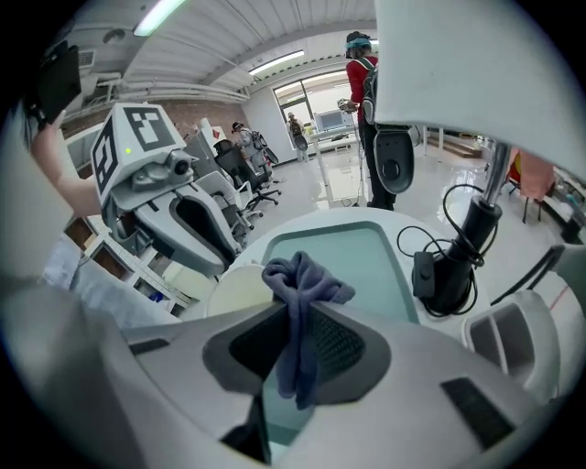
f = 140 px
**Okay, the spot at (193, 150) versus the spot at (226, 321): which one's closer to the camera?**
the spot at (226, 321)

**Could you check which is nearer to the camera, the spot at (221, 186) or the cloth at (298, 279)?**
the cloth at (298, 279)

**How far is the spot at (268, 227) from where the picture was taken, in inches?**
approx. 65.9 inches

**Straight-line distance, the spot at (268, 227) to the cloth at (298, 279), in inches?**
approx. 63.0 inches

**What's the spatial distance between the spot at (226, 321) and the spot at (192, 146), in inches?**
approx. 103.8 inches

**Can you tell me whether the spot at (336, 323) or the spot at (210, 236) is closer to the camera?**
the spot at (336, 323)

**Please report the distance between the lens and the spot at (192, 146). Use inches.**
approx. 64.7 inches

